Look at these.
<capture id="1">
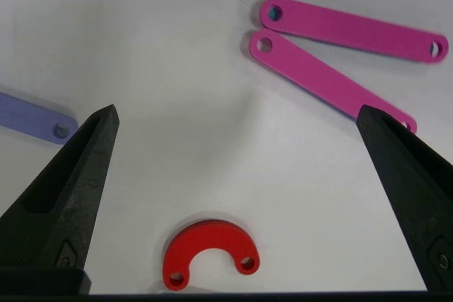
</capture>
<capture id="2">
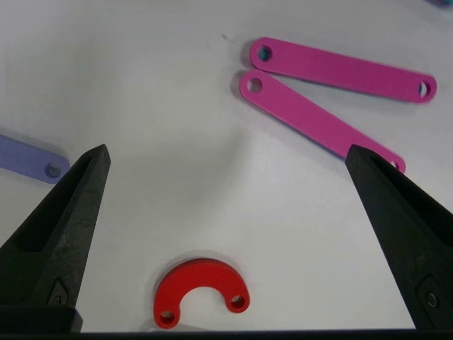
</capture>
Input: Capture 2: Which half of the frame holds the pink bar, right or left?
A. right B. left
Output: A. right
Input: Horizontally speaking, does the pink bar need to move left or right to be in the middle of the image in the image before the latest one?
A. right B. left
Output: B. left
